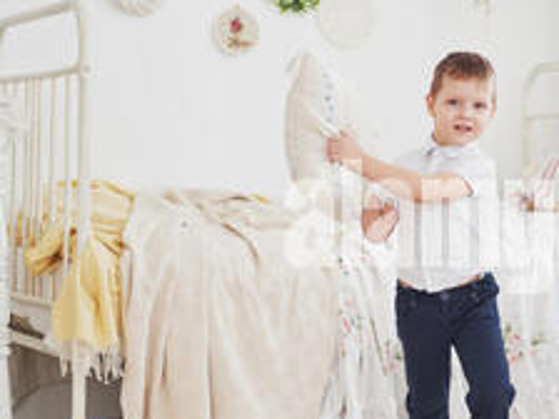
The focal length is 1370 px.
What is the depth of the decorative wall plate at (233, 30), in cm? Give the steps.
Opposite edges: (235, 6), (235, 55)
Physical span ≈ 15.9 cm
Apparent span = 55 − 6 = 49 px
Distance = focal length × physical span / apparent span = 1370 × 15.9 / 49 = 444.6 cm
